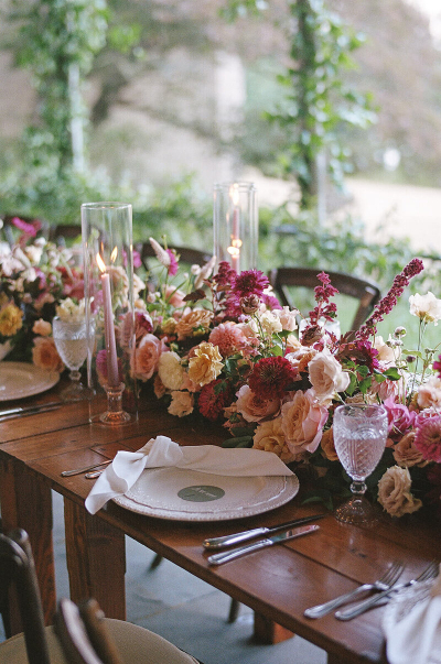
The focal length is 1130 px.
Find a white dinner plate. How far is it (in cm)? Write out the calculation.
Position in the image: (206, 494)
Edge pixels: (114, 499), (297, 490)
Span in pixels = sqrt((297 - 114)**2 + (499 - 490)**2) = 183 px
Physical span ~ 27.3 cm
Distance = focal length * physical span / span in pixels = 1130 * 27.3 / 183 = 168.6 cm
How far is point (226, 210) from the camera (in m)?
2.226
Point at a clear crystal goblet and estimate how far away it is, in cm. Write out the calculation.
Position in the image: (359, 455)
Edge pixels: (356, 524), (362, 404)
Span in pixels = sqrt((362 - 356)**2 + (524 - 404)**2) = 120 px
Physical span ~ 16.9 cm
Distance = focal length * physical span / span in pixels = 1130 * 16.9 / 120 = 159.1 cm
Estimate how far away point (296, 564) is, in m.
1.513
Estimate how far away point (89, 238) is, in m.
1.945
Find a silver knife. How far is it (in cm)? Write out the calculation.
Position in the image: (255, 533)
Edge pixels: (203, 546), (325, 514)
Span in pixels = sqrt((325 - 203)**2 + (546 - 514)**2) = 126 px
Physical span ~ 17.4 cm
Distance = focal length * physical span / span in pixels = 1130 * 17.4 / 126 = 156.0 cm
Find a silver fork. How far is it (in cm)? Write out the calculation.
Position in the image: (354, 594)
Edge pixels: (307, 617), (402, 568)
Span in pixels = sqrt((402 - 307)**2 + (617 - 568)**2) = 107 px
Physical span ~ 13.9 cm
Distance = focal length * physical span / span in pixels = 1130 * 13.9 / 107 = 146.8 cm
